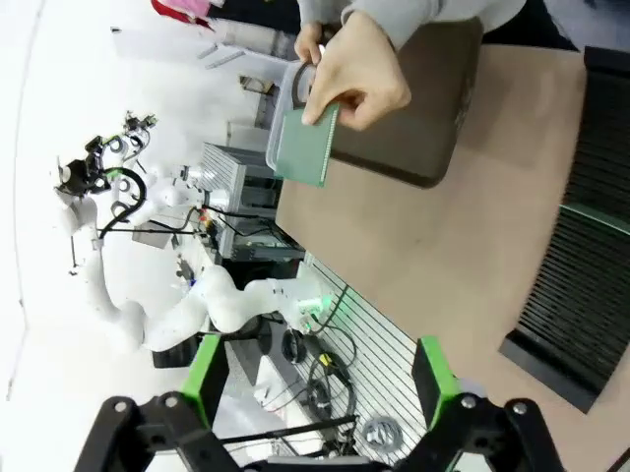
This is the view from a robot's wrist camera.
[INFO] the spot at pixel 194,240 camera range: 257 cm
[INFO] the spot at pixel 590,442 distance from viewpoint: 34 cm
[INFO] the spot at pixel 239,319 depth: 101 cm
[INFO] distance from camera to the spot at pixel 120,248: 310 cm
[INFO] the spot at pixel 168,286 depth: 350 cm
[INFO] depth order the spot at pixel 72,110 vs the spot at pixel 310,110 - farther: the spot at pixel 72,110
[INFO] measured distance the spot at pixel 310,110 to the spot at pixel 194,240: 242 cm
